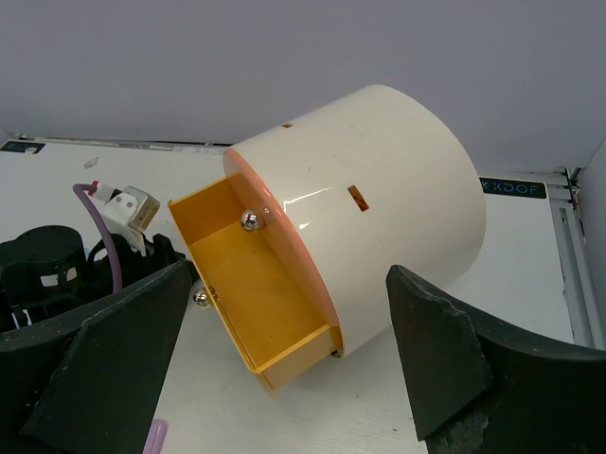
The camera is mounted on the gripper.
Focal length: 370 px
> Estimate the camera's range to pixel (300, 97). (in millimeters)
620 millimeters
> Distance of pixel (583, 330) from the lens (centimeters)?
44.3 centimeters
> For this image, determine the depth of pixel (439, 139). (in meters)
0.314 meters
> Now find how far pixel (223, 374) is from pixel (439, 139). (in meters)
0.365 meters
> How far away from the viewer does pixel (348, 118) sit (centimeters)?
33.2 centimeters
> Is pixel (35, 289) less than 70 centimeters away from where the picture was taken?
yes
